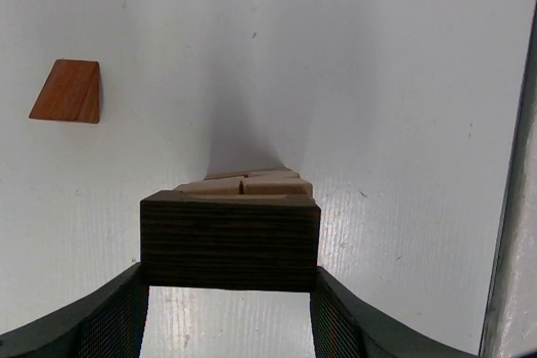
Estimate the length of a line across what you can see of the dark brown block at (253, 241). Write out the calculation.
Physical size ≈ 5.9 cm
Edges: (140, 237), (318, 244)
Apparent size = √((318 - 140)² + (244 - 237)²) = 178 px
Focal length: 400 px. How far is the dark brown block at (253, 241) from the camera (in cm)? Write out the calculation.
Depth = focal length × physical size / apparent size = 400 × 5.9 / 178 = 13.3 cm
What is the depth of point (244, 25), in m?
0.27
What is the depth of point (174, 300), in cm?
31.1
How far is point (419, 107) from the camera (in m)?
0.29
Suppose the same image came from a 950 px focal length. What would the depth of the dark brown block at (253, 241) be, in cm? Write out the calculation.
Depth = focal length × physical size / apparent size = 950 × 5.9 / 178 = 31.5 cm
